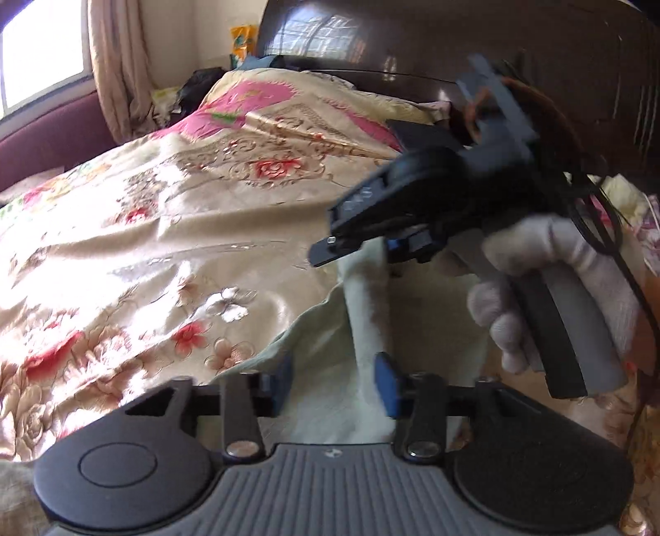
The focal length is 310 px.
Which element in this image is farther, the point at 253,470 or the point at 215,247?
the point at 215,247

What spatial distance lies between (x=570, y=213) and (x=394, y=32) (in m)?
0.959

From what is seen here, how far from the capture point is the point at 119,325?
0.837 feet

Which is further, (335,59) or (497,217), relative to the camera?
(335,59)

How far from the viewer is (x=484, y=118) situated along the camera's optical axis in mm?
124

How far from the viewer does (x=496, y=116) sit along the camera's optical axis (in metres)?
0.119

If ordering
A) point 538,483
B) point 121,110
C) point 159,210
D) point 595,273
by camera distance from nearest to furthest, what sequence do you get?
point 538,483 < point 595,273 < point 159,210 < point 121,110

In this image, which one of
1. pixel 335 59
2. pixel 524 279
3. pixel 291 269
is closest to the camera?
pixel 524 279

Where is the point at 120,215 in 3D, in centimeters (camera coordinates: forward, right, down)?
(43.1, -36.9, -12.5)

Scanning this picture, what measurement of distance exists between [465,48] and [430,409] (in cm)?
90.3

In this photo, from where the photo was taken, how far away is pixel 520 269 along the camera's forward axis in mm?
129

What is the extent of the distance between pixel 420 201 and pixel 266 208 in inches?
11.26

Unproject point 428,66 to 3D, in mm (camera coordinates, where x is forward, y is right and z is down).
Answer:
(684, 269, -628)

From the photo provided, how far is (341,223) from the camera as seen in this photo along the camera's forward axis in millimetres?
177

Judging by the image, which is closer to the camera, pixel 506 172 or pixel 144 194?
pixel 506 172

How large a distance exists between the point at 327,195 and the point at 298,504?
45.5 cm

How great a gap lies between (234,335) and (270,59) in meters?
1.116

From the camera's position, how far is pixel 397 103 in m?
0.682

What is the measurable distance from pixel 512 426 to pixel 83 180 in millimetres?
946

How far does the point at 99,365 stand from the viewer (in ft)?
0.717

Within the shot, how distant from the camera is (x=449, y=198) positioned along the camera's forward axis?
14.2cm

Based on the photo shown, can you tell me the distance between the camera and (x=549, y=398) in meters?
0.203

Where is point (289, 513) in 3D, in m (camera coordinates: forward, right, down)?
(0.042, -0.008, 0.039)
